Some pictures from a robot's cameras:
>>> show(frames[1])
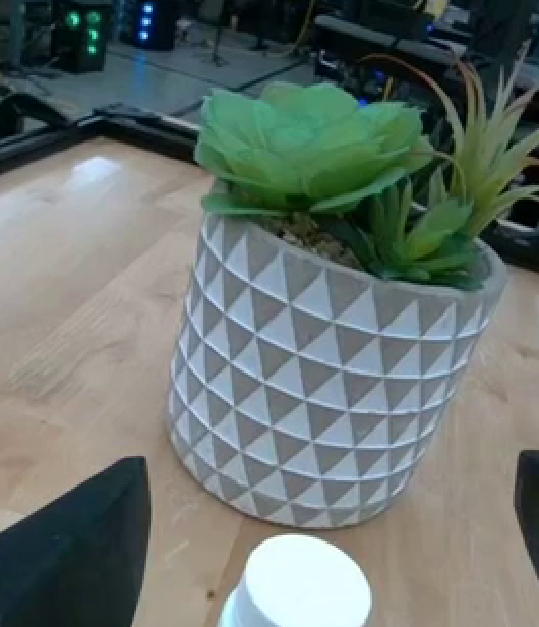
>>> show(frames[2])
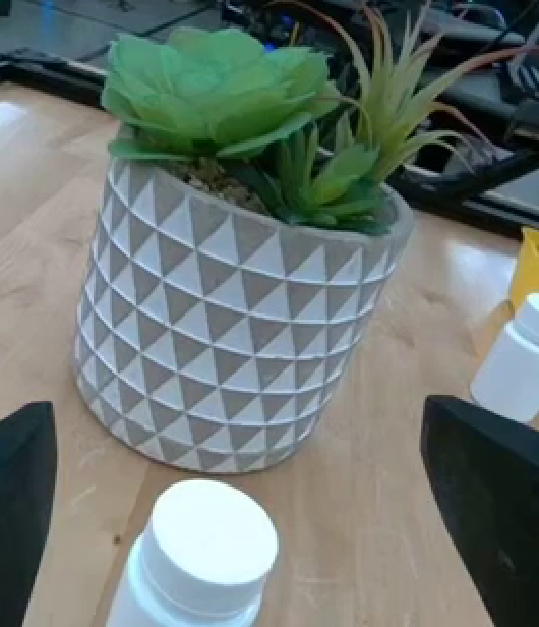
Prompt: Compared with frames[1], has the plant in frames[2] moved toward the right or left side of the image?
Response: left

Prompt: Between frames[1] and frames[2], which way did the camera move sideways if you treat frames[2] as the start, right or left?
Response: left

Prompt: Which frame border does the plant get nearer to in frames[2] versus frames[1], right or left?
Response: left

